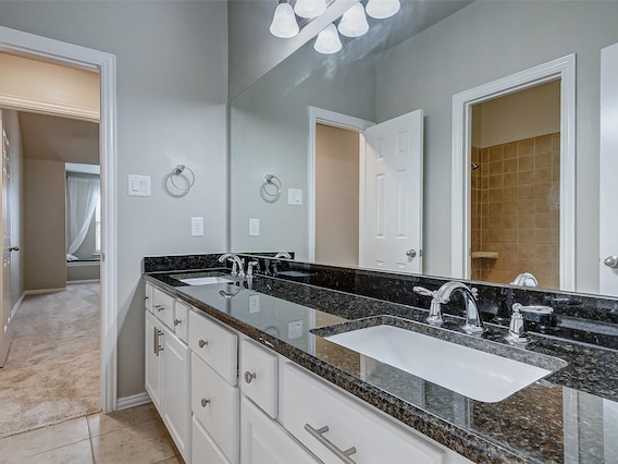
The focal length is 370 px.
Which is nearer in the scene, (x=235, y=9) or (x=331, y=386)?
(x=331, y=386)

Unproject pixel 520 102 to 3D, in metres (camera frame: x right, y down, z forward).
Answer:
(0.57, -0.35, 1.00)

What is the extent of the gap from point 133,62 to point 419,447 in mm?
2322

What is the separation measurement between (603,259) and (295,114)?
4.80 ft

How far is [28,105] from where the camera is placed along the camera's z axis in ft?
8.63

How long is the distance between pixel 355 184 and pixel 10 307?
3.70 meters

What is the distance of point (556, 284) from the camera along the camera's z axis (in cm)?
92

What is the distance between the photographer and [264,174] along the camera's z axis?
219cm

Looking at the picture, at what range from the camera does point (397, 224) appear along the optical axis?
1.34 meters

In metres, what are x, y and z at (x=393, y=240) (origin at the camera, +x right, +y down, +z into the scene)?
(0.30, 0.03, 1.35)

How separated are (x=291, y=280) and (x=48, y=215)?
5.90 meters

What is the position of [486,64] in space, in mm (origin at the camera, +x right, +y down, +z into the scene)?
(515, -484, 1086)

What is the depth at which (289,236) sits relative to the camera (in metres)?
1.96

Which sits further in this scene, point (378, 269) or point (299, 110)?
point (299, 110)

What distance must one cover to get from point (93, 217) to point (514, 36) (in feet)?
29.2

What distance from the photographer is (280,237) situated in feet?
6.67

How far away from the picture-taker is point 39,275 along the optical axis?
5.90 meters

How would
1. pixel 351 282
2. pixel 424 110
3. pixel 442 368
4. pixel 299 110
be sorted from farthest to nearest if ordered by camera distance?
pixel 299 110
pixel 351 282
pixel 424 110
pixel 442 368

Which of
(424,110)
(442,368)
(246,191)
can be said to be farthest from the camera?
(246,191)

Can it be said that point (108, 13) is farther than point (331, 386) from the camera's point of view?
Yes

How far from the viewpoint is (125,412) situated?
6.67 ft

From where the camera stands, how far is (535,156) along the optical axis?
3.17ft

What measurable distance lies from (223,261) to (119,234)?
63 centimetres
